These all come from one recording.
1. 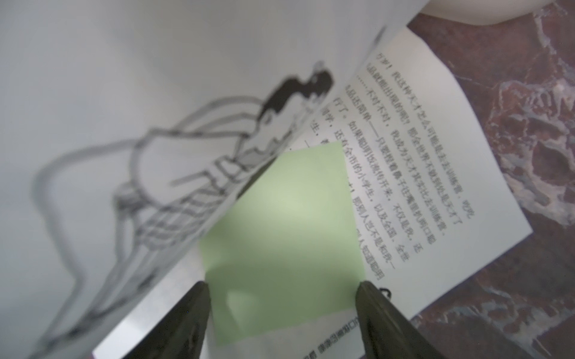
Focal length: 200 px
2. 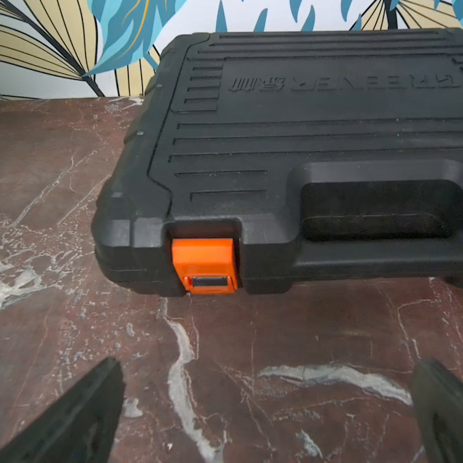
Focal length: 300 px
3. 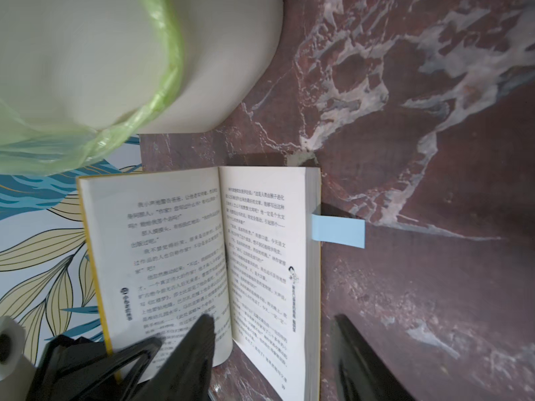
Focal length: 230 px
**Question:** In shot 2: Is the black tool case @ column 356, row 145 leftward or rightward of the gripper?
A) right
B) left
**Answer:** A

